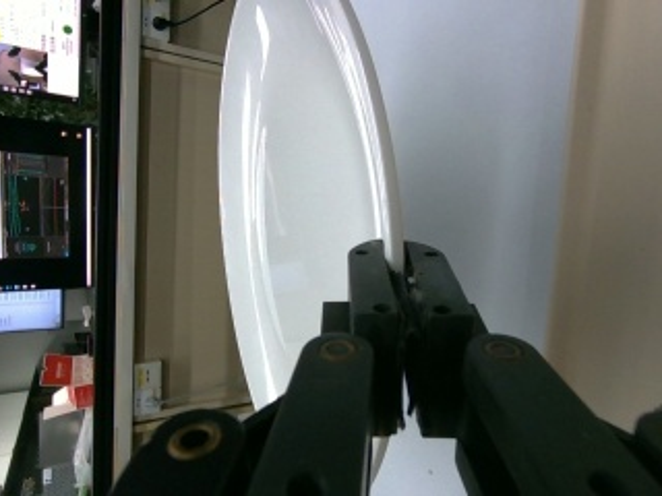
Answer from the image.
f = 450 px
(1) What is the depth value of the point at (559, 290)?
Solution: 0.6 ft
(2) Looking at this photo, what's the depth of the point at (627, 358)?
Solution: 0.6 ft
(3) Could you tell me how far apart the point at (185, 358) and the point at (174, 234) really are?
Solution: 1.4 ft
(4) What's the range from the camera to the point at (183, 280)?
Solution: 4.9 ft
